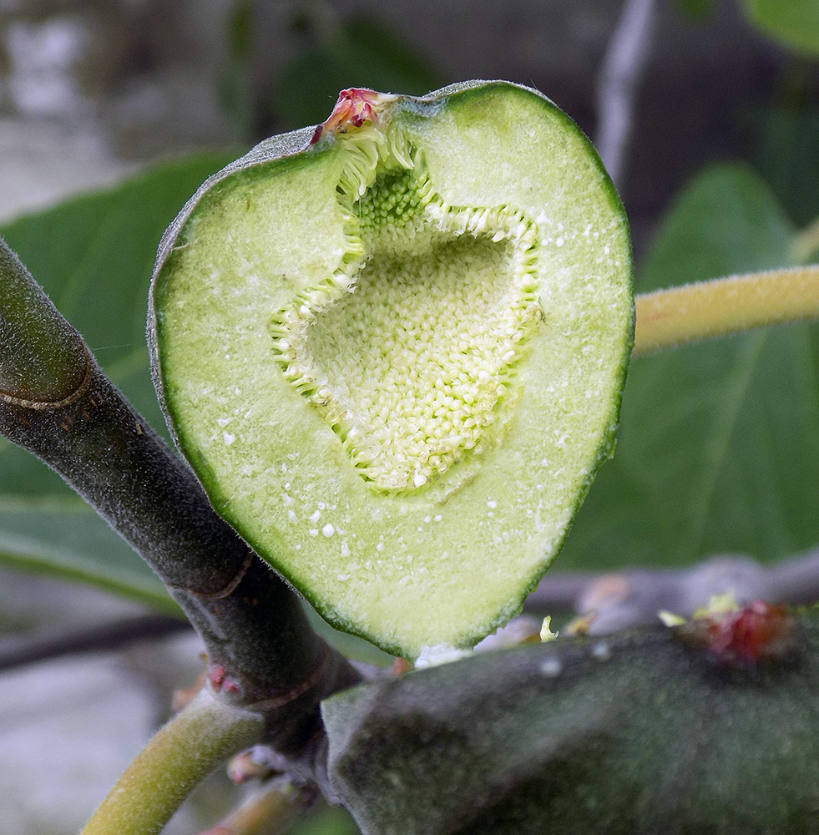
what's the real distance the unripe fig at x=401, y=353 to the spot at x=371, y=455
about 0.9 centimeters
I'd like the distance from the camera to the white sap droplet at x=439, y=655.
about 12.0 centimeters
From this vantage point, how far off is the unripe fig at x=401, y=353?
about 12.5 centimeters
